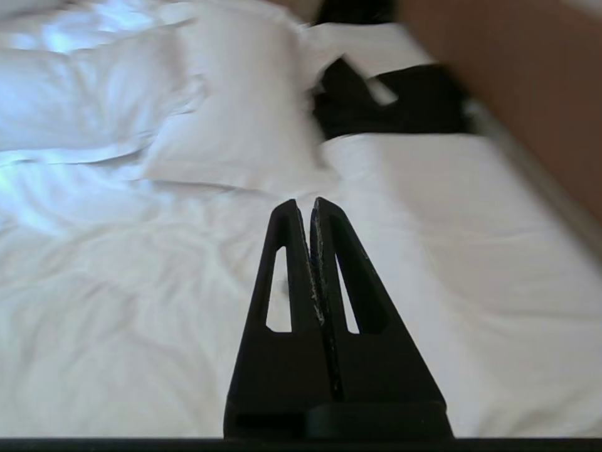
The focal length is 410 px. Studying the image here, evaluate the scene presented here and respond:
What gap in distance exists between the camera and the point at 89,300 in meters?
0.711

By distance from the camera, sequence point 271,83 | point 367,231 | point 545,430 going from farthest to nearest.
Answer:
point 271,83 > point 367,231 > point 545,430

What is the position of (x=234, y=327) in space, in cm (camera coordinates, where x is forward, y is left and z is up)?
(70.6, 11.7, -17.8)

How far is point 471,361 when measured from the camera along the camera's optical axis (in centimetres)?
61.2

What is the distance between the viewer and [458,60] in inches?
52.74

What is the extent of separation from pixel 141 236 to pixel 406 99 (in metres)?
0.900

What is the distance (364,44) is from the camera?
1.585 meters

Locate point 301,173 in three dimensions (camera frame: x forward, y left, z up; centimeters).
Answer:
(101.3, 0.1, 13.1)

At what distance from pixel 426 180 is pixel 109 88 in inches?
31.61

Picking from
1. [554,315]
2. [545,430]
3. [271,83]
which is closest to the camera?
[545,430]

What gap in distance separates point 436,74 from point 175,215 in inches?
38.44

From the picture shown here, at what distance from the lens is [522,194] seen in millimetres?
935

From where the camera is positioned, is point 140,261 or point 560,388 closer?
point 560,388

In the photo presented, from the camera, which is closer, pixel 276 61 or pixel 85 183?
pixel 85 183

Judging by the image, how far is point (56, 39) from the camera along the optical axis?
1247mm

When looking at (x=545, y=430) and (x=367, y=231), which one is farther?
(x=367, y=231)

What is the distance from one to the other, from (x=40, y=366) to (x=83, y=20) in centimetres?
124.4

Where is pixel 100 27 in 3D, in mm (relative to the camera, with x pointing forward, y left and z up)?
(1338, 685, 678)

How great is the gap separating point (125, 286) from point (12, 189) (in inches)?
16.85

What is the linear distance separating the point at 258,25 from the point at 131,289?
2.996ft

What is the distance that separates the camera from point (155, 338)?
2.208ft

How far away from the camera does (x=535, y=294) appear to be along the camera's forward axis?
0.717 m

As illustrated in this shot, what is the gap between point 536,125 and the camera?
1.009m
